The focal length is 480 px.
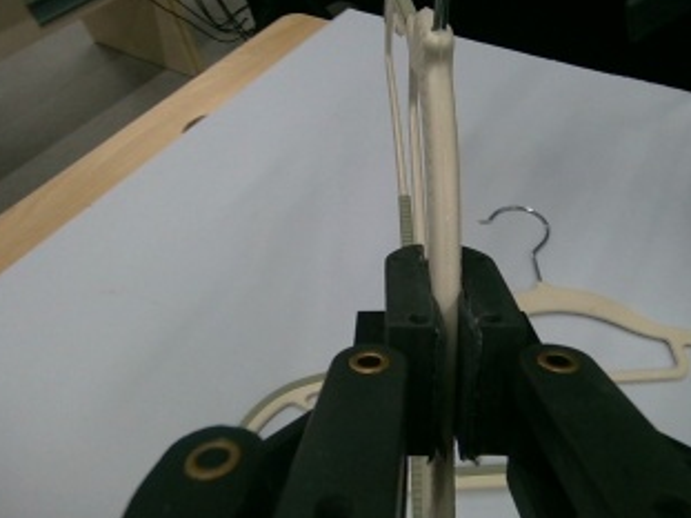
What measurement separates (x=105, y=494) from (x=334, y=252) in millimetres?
211

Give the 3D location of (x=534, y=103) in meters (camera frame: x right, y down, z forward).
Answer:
(0.184, -0.152, 0.455)

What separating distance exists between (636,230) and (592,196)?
44 mm

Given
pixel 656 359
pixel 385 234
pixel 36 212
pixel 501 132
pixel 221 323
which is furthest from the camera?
pixel 36 212

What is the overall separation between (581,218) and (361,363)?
345mm

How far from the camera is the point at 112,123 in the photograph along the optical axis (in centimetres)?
158.2

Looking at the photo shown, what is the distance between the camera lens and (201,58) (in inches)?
67.02

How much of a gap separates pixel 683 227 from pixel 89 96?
1.824 m

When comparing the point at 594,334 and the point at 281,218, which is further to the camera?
the point at 281,218

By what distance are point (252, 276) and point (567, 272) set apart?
234mm

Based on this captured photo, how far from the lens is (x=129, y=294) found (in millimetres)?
378

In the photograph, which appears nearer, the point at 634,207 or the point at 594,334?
the point at 594,334

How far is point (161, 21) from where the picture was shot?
1.579 meters

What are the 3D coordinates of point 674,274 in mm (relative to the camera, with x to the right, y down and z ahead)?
(233, 11, 323)

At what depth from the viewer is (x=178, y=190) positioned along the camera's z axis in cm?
44.3

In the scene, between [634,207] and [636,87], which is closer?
[634,207]

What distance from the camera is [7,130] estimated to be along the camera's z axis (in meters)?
1.625

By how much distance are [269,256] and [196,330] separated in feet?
0.252

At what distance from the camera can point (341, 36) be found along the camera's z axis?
57.2 cm

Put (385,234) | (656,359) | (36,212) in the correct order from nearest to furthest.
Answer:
1. (656,359)
2. (385,234)
3. (36,212)

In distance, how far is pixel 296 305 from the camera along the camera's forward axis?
35.1 cm

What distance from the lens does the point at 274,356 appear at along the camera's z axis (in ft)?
1.079

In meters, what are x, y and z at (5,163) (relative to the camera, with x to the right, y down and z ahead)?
(-1.012, -0.286, 1.518)
